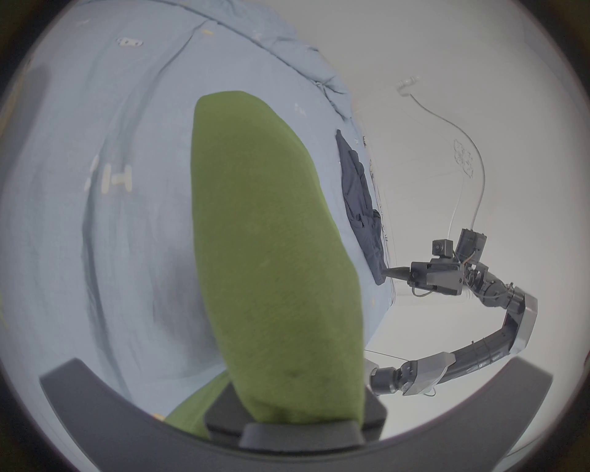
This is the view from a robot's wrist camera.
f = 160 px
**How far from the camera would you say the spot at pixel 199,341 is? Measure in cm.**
about 12.6 cm

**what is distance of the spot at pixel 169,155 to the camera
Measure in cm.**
about 13.0 cm

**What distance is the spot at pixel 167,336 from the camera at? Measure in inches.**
about 4.1 in

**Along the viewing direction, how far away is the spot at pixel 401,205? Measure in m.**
about 0.791 m

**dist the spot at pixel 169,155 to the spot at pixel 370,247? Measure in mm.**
about 555 mm

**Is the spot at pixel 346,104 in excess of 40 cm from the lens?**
yes

